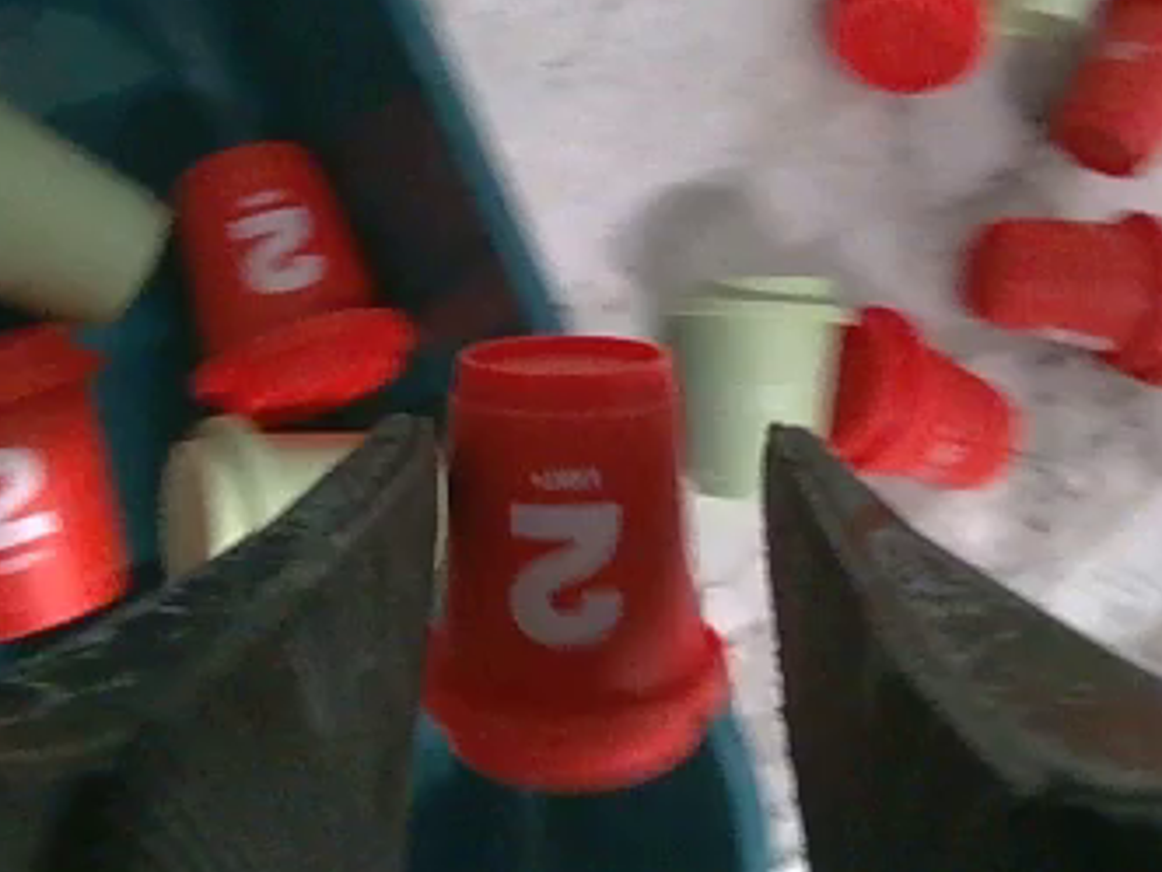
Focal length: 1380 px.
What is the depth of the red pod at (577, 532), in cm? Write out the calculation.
Real size ≈ 4.5 cm
Opposite edges: (577, 337), (577, 789)
Apparent size = 789 - 337 = 452 px
Depth = focal length × real size / apparent size = 1380 × 4.5 / 452 = 13.7 cm
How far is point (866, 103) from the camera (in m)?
0.319
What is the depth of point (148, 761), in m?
0.062
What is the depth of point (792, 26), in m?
0.314
